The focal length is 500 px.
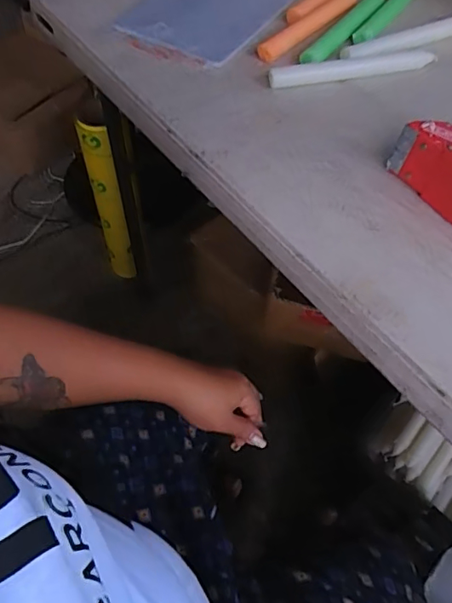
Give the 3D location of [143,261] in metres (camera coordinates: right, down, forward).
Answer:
(-0.208, -0.103, 1.284)

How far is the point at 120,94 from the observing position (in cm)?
59.1

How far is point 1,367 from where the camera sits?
38.5 centimetres

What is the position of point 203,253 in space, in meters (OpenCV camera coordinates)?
(-0.051, -0.112, 1.148)

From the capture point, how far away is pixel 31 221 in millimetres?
1453

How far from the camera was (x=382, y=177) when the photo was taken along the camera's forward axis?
48.6cm

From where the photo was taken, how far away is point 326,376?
981mm

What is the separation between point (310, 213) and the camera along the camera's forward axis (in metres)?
0.466

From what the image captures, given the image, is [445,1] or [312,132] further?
[445,1]

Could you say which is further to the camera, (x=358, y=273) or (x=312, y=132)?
(x=312, y=132)

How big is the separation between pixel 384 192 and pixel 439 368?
7.20 inches

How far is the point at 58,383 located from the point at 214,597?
0.223m

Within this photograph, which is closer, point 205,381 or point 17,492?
point 17,492

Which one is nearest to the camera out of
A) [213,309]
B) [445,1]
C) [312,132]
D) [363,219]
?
[363,219]

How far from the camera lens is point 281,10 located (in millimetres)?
648

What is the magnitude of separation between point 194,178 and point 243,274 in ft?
1.794

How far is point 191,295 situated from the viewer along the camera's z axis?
1222mm

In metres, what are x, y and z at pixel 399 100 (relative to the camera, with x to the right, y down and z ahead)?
(0.199, -0.230, 0.562)

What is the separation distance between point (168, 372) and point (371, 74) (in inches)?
16.36

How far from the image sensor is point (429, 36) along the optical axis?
0.605 m

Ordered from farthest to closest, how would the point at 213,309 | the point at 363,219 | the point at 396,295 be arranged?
the point at 213,309 > the point at 363,219 > the point at 396,295

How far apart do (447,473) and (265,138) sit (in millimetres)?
621

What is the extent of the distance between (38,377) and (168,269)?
0.893 metres
